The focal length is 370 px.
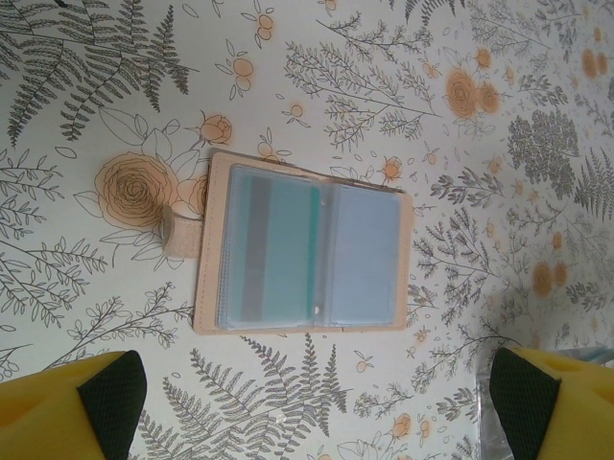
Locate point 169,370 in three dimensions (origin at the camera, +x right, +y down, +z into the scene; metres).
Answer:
(-0.076, 0.075, 0.200)

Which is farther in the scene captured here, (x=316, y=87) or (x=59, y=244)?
(x=316, y=87)

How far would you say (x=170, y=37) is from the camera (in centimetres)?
20.7

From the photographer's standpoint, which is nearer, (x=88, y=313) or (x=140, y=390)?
(x=140, y=390)

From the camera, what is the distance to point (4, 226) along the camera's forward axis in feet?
0.545

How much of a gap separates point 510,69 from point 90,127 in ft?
1.300

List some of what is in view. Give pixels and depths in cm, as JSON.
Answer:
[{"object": "card holder", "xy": [305, 251], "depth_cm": 24.1}, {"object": "floral table", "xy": [87, 96], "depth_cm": 18.5}]

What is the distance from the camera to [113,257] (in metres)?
0.189

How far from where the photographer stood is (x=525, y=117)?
39.7 cm

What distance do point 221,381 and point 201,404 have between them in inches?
0.61

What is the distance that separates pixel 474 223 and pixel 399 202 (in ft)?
0.330

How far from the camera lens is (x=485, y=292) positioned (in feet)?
1.144

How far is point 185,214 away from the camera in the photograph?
0.683 ft

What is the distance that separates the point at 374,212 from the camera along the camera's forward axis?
0.272 m

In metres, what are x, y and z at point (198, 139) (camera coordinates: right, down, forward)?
(-0.064, -0.052, 0.213)

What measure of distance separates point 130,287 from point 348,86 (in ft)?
0.650

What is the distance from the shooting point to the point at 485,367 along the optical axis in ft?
1.128

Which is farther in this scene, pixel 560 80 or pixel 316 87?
pixel 560 80
